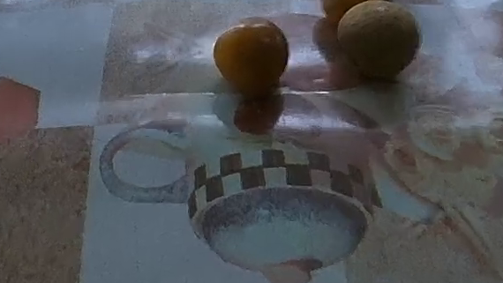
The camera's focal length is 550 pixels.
<question>Pushing the yellow-green fruit near [378, 38] in a straight line until it touches the orange near [252, 53]: which way does the yellow-green fruit near [378, 38] travel in the camera's view, left or right?</question>
<answer>left</answer>
<question>Which side of the orange near [252, 53], right or left in the camera view, faces away from the yellow-green fruit near [378, 38]?</question>
<answer>left</answer>
